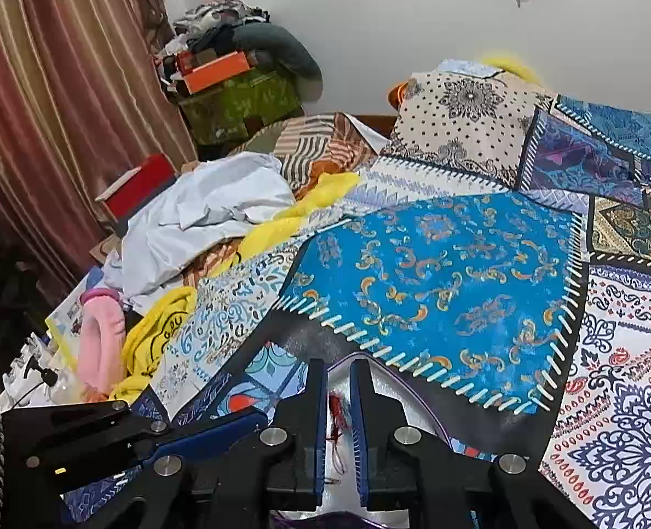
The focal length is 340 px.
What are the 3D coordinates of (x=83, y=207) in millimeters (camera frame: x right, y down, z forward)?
(-1164, -295, 1313)

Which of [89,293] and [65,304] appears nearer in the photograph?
[89,293]

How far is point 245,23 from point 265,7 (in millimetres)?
223

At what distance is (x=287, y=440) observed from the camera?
0.238ft

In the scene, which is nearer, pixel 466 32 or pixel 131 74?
pixel 466 32

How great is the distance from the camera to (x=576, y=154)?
41.4cm

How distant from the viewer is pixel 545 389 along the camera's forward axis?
0.17 m

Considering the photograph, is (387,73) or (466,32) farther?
(387,73)

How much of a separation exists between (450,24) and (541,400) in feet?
4.55

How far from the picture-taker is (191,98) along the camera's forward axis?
135.8 centimetres

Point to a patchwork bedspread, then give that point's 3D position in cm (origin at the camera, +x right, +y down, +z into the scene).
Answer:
(442, 276), at (8.8, 0.8, 24.5)

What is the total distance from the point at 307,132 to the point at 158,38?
4.532 ft

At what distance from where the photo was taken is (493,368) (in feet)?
0.62

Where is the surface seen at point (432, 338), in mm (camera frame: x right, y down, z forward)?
(72, 50, 217)

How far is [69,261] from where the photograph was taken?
1298 millimetres

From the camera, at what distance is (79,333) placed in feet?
2.11

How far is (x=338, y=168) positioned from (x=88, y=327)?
2.359ft

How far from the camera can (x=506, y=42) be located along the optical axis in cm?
94.3

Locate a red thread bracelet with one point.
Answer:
(336,418)
